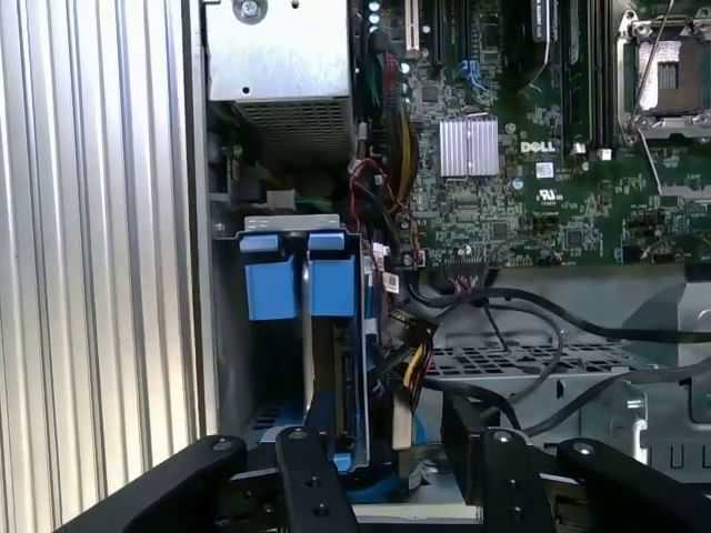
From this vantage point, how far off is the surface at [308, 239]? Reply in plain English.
I'd estimate 20.5 cm.
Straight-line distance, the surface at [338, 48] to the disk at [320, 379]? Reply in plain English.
Estimated: 15.1 cm.
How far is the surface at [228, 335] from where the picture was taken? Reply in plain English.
The surface at [228, 335] sits about 22.6 cm away.
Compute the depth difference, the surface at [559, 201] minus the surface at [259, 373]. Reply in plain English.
Something like 5.0 cm.
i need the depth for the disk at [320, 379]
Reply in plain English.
21.2 cm or so.
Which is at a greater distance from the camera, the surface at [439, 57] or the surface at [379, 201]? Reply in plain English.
The surface at [439, 57] is further away.
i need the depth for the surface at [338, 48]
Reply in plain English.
About 19.1 cm from the camera.
